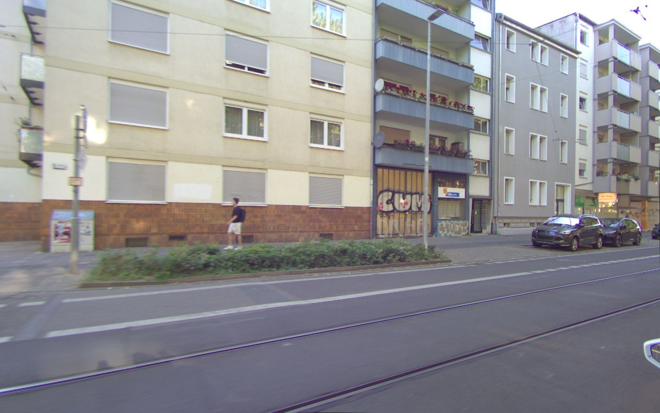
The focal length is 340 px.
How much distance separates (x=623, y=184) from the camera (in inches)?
1191

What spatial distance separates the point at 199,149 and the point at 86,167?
149 inches

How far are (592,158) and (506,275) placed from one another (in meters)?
29.2

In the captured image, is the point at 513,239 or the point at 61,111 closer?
the point at 61,111

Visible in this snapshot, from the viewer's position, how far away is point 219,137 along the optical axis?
14002mm

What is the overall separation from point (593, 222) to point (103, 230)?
22131 millimetres

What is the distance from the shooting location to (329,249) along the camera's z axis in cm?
997

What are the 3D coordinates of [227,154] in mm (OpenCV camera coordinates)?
(-4392, -2200, 14192)

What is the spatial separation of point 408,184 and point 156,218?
1302 cm

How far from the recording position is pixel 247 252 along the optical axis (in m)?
8.81

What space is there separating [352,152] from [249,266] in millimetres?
10198

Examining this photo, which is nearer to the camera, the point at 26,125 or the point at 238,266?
the point at 238,266

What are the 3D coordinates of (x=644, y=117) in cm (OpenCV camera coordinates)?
(3009, -846, 3268)

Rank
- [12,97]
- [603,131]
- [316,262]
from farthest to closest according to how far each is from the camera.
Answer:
[603,131], [12,97], [316,262]

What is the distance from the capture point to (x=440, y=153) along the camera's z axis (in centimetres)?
1981

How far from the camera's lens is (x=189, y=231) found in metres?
13.4

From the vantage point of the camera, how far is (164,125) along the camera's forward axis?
42.4 feet

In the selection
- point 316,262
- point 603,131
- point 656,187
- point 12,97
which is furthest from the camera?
point 656,187

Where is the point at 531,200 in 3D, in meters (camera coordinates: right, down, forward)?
(14.82, -0.58, 25.23)

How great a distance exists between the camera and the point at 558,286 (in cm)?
686

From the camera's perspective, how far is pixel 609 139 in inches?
1132

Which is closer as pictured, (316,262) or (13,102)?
(316,262)

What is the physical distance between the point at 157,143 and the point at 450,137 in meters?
17.4
